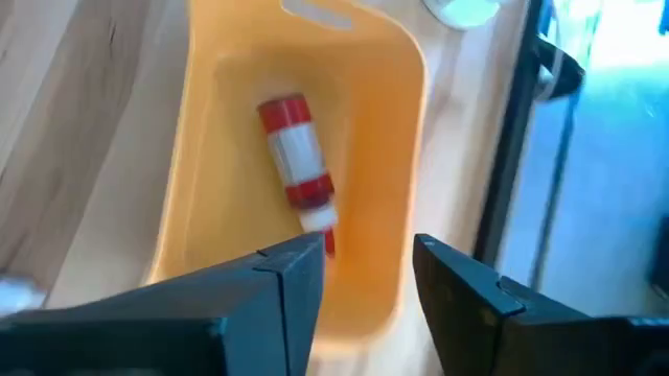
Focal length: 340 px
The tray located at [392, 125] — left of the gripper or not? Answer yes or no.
No.

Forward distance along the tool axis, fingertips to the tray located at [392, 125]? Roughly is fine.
14 cm.

